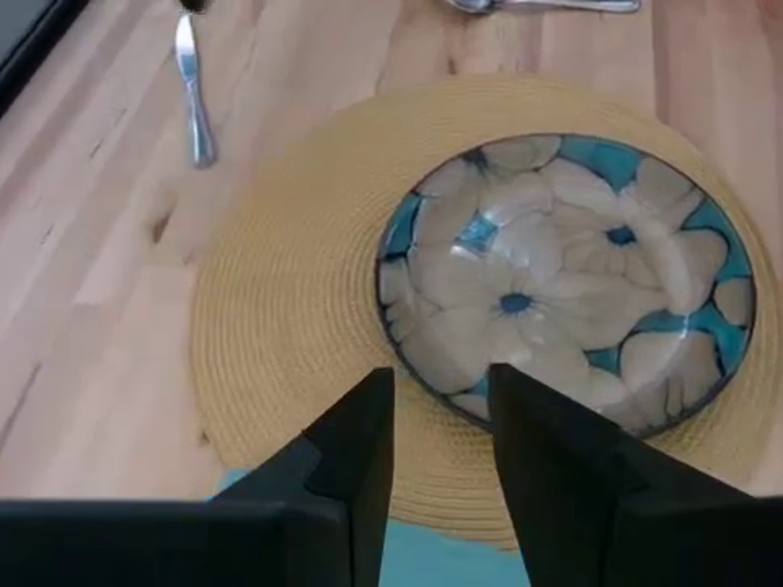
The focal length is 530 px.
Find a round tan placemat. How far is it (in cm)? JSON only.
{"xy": [287, 336], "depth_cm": 34.3}
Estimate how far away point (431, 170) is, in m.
0.40
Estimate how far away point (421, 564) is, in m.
0.25
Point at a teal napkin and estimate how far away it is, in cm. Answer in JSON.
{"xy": [429, 560], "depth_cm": 25.6}
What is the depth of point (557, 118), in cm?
40.5
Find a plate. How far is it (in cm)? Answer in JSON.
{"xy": [563, 263], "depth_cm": 33.1}
